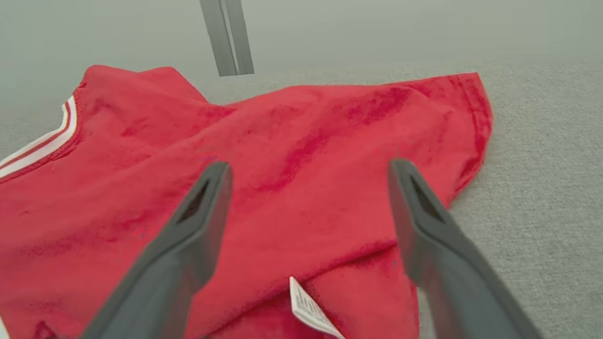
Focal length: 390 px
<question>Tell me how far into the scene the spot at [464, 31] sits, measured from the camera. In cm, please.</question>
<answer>Around 73 centimetres.</answer>
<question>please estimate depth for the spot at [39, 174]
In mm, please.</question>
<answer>Around 306 millimetres.</answer>
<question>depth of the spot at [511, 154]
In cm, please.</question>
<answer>Around 29 centimetres.</answer>
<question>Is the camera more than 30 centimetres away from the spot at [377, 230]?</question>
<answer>No.</answer>
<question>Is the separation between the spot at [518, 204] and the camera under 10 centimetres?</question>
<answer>No.</answer>
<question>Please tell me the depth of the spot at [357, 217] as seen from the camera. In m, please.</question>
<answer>Around 0.22 metres.</answer>
